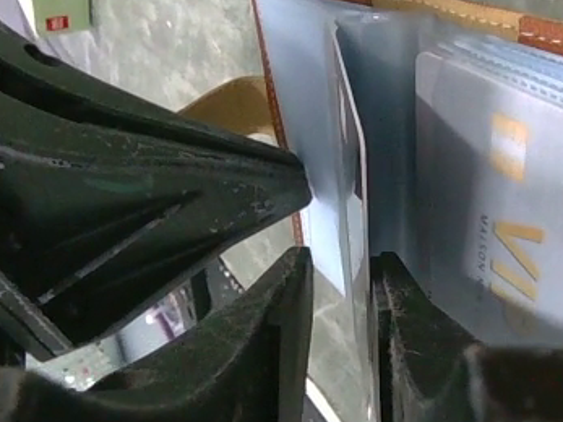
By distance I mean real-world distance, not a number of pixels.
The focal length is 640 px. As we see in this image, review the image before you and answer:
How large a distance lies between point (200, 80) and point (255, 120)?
7.6 cm

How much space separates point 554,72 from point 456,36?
2.5 cm

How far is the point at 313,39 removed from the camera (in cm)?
15.5

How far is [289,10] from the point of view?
15.9 centimetres

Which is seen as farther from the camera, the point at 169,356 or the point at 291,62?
the point at 291,62

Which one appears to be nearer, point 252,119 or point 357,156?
point 357,156

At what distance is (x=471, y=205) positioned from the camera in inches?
4.78

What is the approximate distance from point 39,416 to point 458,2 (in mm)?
109

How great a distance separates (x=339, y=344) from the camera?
0.24 metres

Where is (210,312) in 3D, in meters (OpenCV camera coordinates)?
(-0.040, 0.058, 0.382)

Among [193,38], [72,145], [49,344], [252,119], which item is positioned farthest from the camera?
[193,38]

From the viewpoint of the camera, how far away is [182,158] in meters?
0.17

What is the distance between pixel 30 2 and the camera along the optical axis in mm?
371

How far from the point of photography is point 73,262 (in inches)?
6.83

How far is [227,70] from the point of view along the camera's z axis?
0.24 meters

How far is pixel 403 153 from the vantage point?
0.14m

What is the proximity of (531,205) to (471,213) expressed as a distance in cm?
1.8

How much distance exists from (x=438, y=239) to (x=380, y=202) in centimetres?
1.6

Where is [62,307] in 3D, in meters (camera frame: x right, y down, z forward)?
(-0.056, 0.025, 0.175)

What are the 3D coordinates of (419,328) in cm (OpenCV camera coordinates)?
(2.0, 1.7, 9.2)

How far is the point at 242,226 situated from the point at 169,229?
21 millimetres

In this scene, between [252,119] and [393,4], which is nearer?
[393,4]

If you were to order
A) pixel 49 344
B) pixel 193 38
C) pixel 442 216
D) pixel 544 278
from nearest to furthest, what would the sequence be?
pixel 544 278
pixel 442 216
pixel 49 344
pixel 193 38
